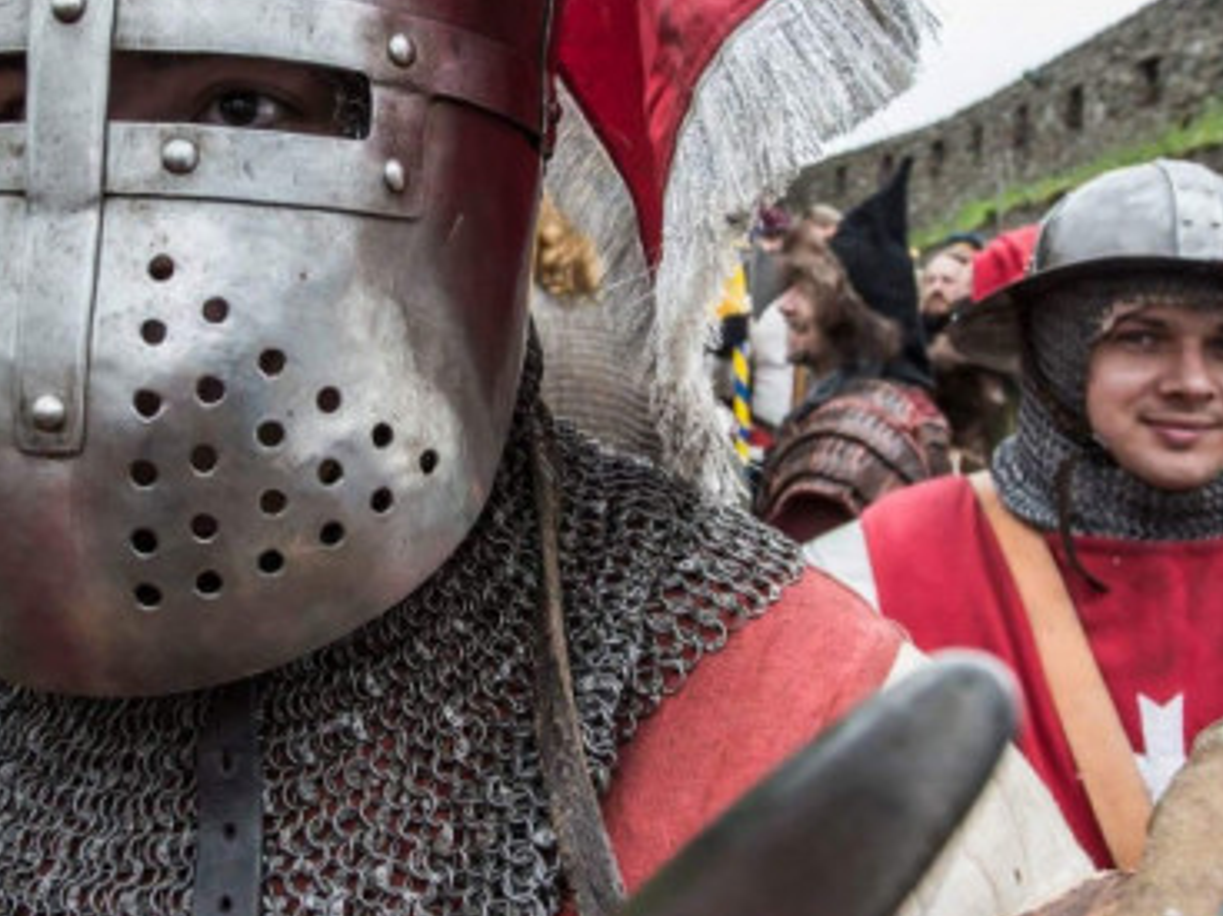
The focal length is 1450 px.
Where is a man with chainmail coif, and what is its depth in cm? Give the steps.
Location: (1151, 501)
Edge pixels: (1111, 861), (1184, 161)
Size in the image = sqrt((1184 - 1111)^2 + (861 - 161)^2) = 704 px
Actual size: about 54.7 cm
Distance = focal length * actual size / size in the image = 1450 * 54.7 / 704 = 112.7 cm
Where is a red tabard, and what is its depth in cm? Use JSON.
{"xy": [1161, 624], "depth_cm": 111.4}
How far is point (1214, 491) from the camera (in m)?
1.131
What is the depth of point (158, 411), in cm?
53.8
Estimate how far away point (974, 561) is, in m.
1.197
